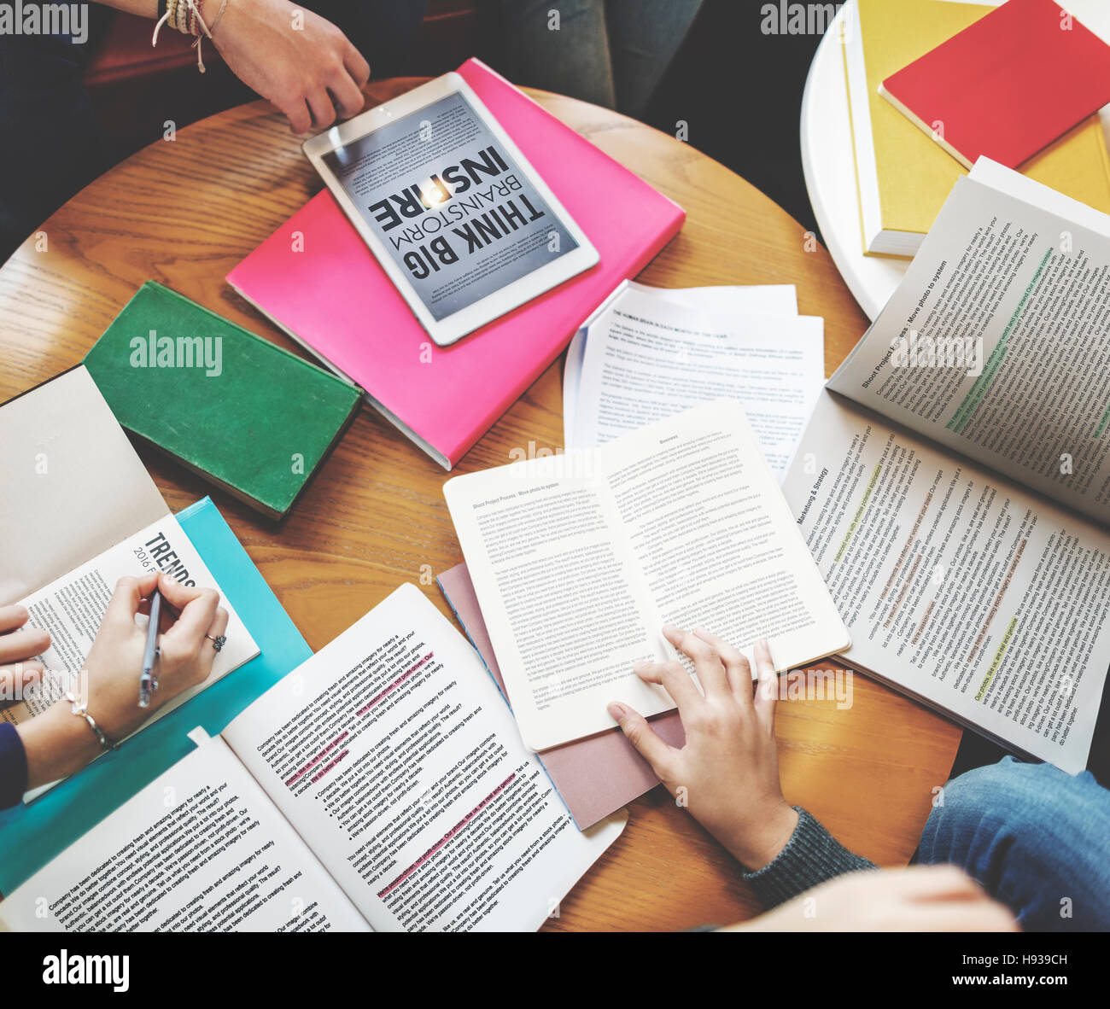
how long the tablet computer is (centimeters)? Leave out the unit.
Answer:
21.5
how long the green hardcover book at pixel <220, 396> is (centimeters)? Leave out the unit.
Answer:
19.2
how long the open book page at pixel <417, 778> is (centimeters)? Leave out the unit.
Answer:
25.0
